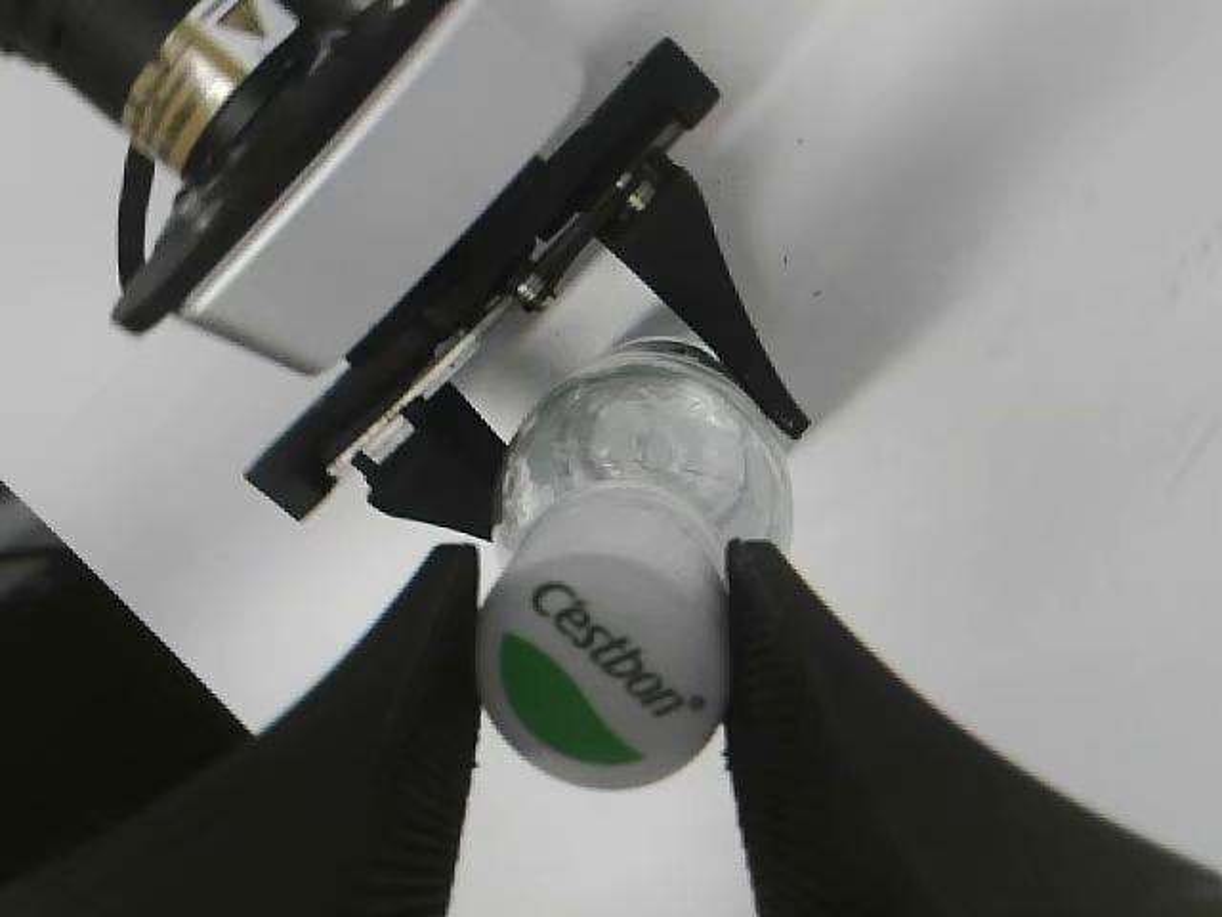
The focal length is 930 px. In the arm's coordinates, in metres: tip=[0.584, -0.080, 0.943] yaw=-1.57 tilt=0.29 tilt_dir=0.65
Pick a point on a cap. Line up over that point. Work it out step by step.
Cap: pixel (602, 669)
Going straight down, the gripper lands at: (606, 619)
Offset right in the image ≈ 0.002 m
Offset up in the image ≈ 0.000 m
Image right, in the arm's axes = (cos(yaw), sin(yaw)) = (cos(-1.57), sin(-1.57)) = (0.001, -1.000)
Image up, in the arm's axes = (-sin(yaw), cos(yaw)) = (1.000, 0.001)
Move = offset right * image right + offset up * image up = 0.002 * (0.001, -1.000) + 0.000 * (1.000, 0.001) = (0.000, -0.002) m
Goal = tip + move = (0.584, -0.080) + (0.000, -0.002) = (0.584, -0.082) m
Length of the move = sqrt(0.000^2 + (-0.002)^2) = 0.002 m
Lined up before moving (within 0.02 m)? 0.002 < 0.02, so yes
